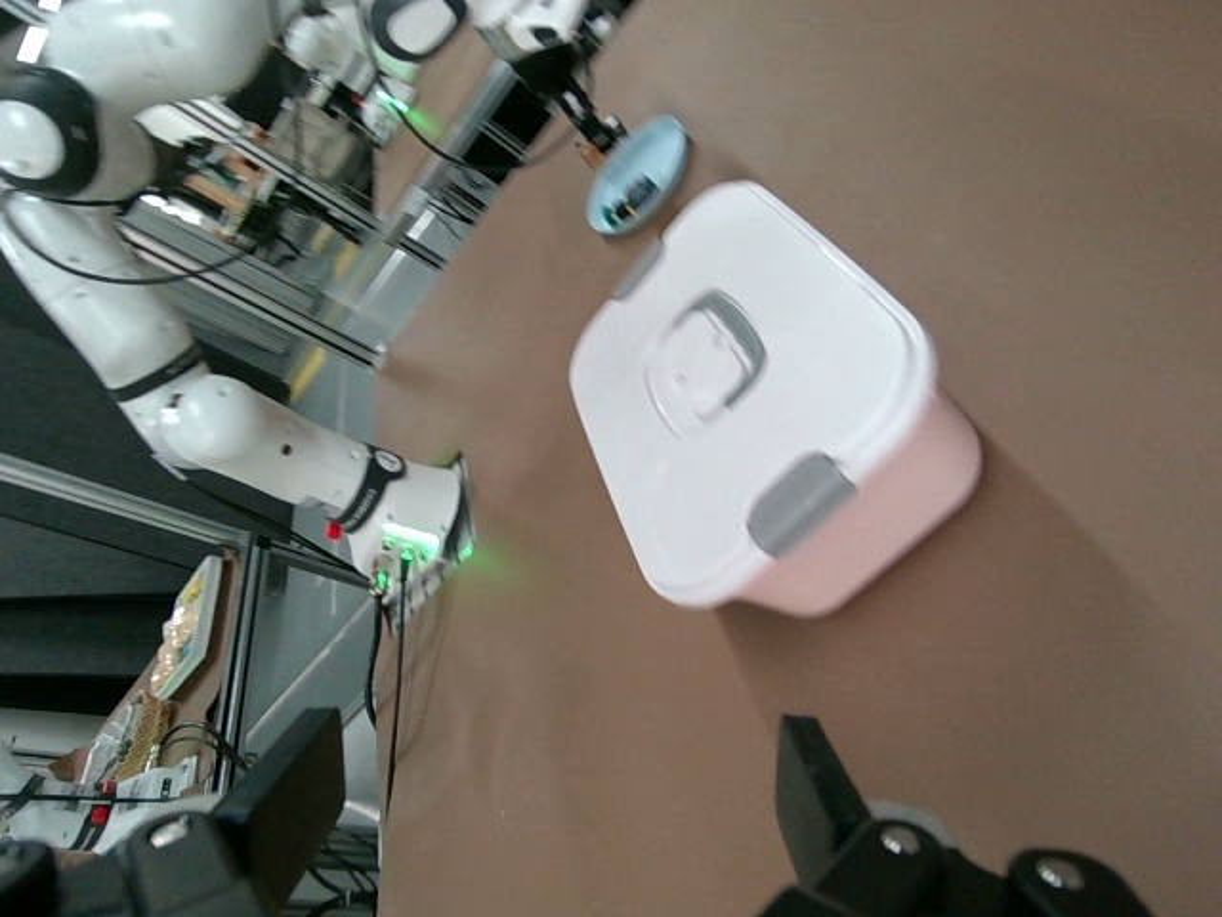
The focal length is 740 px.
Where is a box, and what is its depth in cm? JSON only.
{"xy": [764, 440], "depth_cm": 46.9}
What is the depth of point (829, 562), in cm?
49.1
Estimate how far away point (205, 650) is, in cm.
165.5
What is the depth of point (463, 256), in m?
1.49
